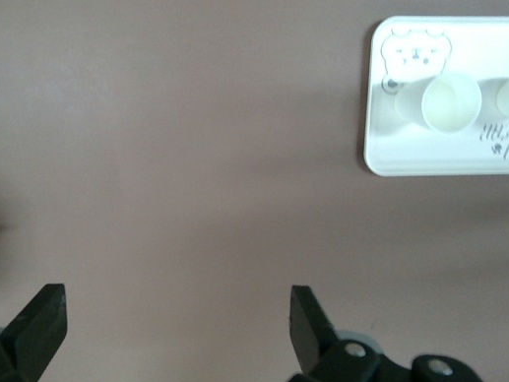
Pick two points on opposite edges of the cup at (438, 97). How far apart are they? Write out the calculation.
Real span: about 7.1 cm
Edge pixels: (438, 76), (438, 132)
Span in pixels = 132 - 76 = 56 px
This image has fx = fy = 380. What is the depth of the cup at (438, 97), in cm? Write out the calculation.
Distance = focal length * real span / span in pixels = 380 * 7.1 / 56 = 48.2 cm
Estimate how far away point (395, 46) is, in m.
0.531
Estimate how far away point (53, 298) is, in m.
0.140
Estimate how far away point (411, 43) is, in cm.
53.2
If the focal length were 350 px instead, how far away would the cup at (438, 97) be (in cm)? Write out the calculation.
Distance = focal length * real span / span in pixels = 350 * 7.1 / 56 = 44.4 cm
